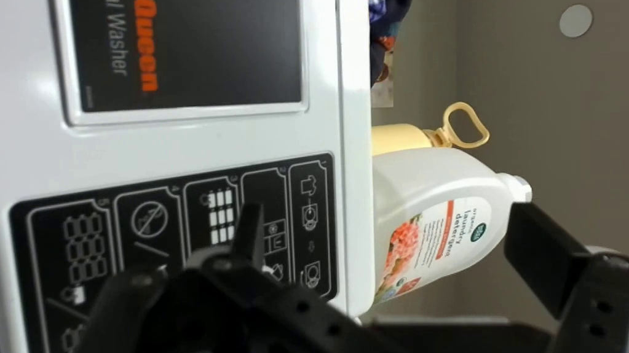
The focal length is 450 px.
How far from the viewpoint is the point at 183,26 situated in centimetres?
23.3

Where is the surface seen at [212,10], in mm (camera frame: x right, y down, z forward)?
(-56, -92, 244)

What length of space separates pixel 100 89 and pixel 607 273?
0.680 feet

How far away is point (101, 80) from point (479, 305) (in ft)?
5.186

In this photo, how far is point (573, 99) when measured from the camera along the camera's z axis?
1.278 metres

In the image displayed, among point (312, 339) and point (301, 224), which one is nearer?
point (312, 339)

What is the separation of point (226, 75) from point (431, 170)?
257 mm

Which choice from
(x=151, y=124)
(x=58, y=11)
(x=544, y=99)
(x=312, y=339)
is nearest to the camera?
(x=312, y=339)

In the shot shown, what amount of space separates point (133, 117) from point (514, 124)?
1.424 m

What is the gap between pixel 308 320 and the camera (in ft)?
0.287

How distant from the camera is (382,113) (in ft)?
4.863

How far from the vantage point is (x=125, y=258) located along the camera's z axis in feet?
0.743

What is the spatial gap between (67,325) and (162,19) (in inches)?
6.15

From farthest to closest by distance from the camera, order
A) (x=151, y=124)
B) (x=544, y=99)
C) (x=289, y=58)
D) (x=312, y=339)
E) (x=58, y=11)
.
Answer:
(x=544, y=99), (x=289, y=58), (x=151, y=124), (x=58, y=11), (x=312, y=339)

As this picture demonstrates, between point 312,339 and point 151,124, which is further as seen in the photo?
point 151,124

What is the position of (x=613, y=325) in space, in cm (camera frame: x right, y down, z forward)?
(5.7, 2.8, 8.9)

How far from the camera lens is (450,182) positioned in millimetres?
438

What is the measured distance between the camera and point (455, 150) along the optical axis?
50.9cm

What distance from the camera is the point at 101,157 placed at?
0.213m

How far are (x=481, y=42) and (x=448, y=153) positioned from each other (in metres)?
1.185

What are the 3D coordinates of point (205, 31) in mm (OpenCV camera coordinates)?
(-60, -79, 242)

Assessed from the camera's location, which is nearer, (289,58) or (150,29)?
(150,29)

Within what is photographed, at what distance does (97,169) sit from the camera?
0.696 feet
